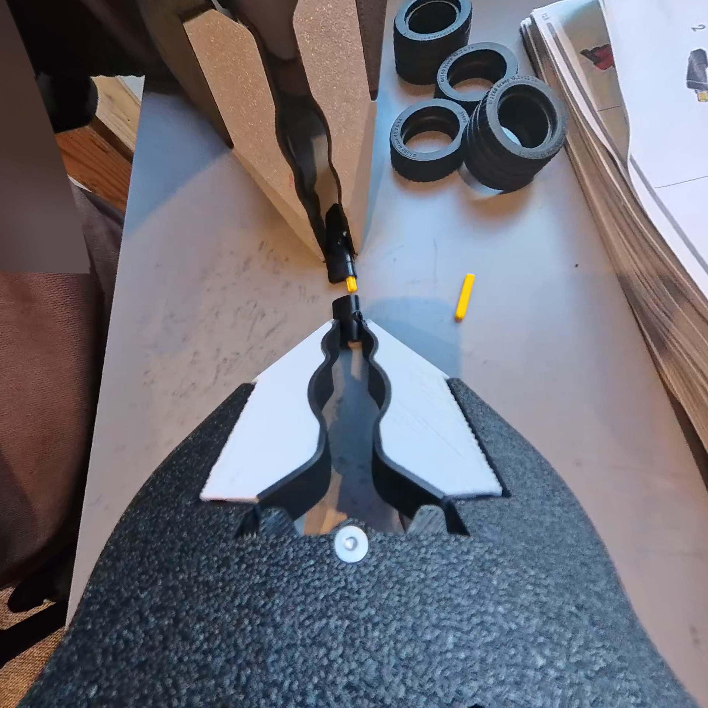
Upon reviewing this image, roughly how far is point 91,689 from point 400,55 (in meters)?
0.269

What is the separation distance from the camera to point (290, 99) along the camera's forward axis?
0.199m

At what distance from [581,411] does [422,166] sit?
0.143 metres

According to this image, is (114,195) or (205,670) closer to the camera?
(205,670)

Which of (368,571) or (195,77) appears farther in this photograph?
(195,77)

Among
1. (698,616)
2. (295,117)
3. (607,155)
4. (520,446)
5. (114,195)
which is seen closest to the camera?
(520,446)

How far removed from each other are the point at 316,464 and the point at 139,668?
0.039 m

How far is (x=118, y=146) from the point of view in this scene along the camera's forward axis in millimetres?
632

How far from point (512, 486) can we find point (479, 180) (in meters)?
0.149

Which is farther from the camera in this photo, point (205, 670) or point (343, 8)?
point (343, 8)

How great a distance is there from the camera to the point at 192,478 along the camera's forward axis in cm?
6.6

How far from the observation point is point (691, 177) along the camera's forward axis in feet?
0.392

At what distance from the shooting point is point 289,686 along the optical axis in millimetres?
38

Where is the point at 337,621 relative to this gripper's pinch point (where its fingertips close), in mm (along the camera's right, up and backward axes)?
(-2, -53, 110)

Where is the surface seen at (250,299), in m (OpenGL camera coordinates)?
(-0.060, 0.031, -0.173)

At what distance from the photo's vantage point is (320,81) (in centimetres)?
12.1

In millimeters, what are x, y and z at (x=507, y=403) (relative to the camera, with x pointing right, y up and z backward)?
(70, -23, -135)

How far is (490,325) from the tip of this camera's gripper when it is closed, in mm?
68

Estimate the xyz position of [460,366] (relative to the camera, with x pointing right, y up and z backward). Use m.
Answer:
(0.051, -0.006, -0.143)

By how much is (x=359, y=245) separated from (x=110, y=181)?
0.854 m

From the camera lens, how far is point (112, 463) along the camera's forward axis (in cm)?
16.4

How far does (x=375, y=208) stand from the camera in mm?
172

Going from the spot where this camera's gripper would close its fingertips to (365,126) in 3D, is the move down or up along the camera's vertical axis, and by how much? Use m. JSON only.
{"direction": "up", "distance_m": 0.084}

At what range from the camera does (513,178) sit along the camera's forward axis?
0.145 meters

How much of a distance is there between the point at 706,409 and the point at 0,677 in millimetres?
1600

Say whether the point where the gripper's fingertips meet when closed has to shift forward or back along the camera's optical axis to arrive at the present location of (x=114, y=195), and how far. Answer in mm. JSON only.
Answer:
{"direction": "forward", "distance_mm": 578}

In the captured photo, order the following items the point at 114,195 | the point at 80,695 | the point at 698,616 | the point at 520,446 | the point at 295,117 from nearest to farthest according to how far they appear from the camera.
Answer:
the point at 80,695, the point at 520,446, the point at 698,616, the point at 295,117, the point at 114,195
